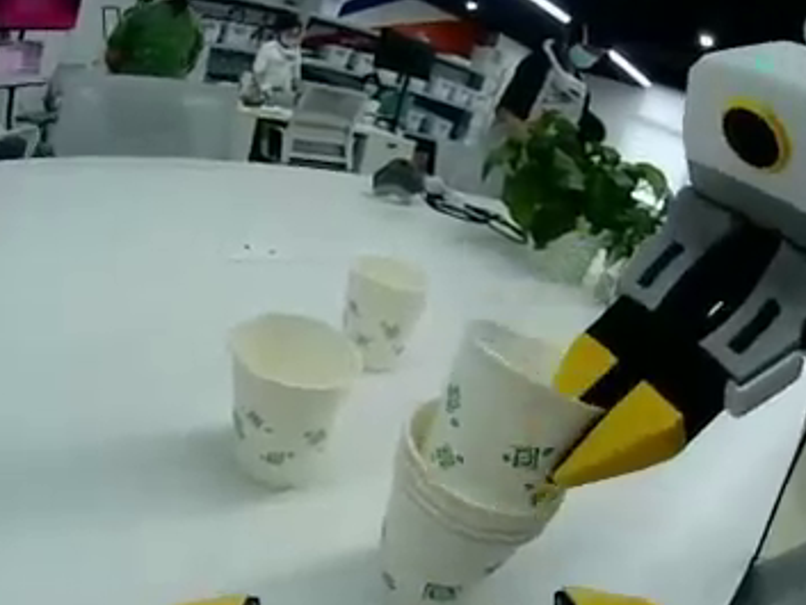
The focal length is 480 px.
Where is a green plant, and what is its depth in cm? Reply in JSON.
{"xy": [565, 181], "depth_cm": 76.9}
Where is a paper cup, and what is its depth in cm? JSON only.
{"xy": [295, 364], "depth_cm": 28.0}
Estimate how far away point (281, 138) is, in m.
2.740
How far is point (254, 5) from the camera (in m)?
3.721
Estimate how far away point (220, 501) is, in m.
0.258
